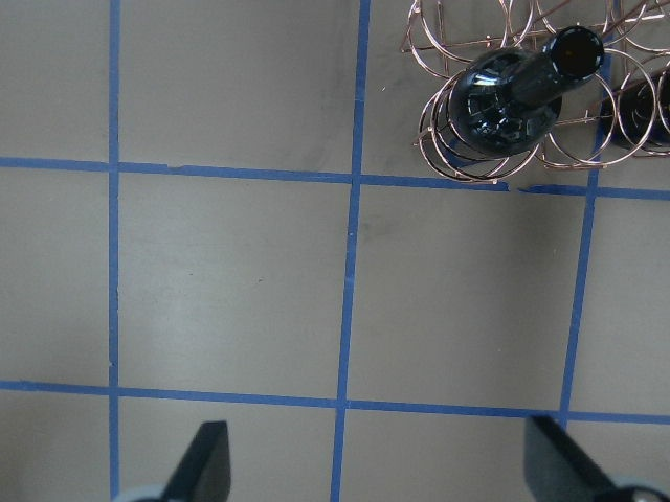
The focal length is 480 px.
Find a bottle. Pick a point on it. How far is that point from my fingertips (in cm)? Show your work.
Where the fingertips would meet: at (373, 429), depth ≈ 16.0 cm
Bottle: at (506, 99), depth ≈ 29.6 cm
Ahead = object depth − fingertip depth = 29.6 − 16.0 = 13.6 cm
Right of the fingertips ≈ 9.0 cm
Down from the fingertips ≈ -15.1 cm
Straight-line distance = √(ahead² + right² + down²) = √(13.6² + 9.0² + (-15.1)²) = 22.2 cm
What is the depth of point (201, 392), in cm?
52.0
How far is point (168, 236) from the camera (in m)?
0.498
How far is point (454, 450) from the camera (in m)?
0.526
